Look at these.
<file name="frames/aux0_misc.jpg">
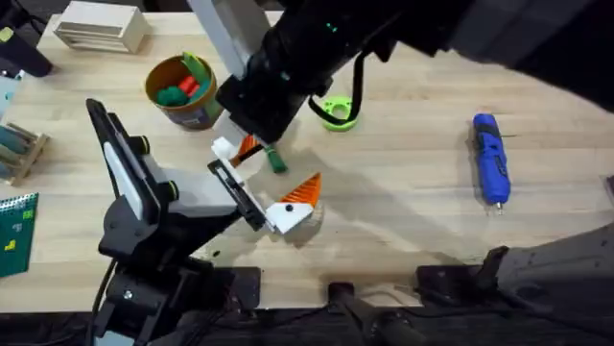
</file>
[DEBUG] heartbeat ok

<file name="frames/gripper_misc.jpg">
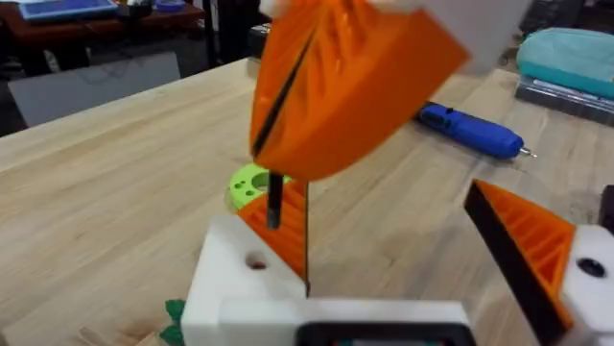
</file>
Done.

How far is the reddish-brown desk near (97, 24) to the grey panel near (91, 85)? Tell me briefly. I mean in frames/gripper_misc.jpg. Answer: That's roughly 9.6 in.
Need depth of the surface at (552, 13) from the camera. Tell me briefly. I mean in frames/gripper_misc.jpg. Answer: 55.3 in.
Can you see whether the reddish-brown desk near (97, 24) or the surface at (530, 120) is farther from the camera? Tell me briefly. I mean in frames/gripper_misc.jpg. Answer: Probably the reddish-brown desk near (97, 24).
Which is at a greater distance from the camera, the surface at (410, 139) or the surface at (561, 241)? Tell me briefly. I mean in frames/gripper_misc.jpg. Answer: The farther one is the surface at (410, 139).
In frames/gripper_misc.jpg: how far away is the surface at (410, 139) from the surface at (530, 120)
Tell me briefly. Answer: It comes to 10.4 in.
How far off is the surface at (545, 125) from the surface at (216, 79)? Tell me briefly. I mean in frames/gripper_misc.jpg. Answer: 24.6 in
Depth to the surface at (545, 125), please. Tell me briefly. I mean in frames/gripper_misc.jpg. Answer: Depth: 25.0 in.
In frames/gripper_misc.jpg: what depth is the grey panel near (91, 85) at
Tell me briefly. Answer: Estimated at 54.1 in.
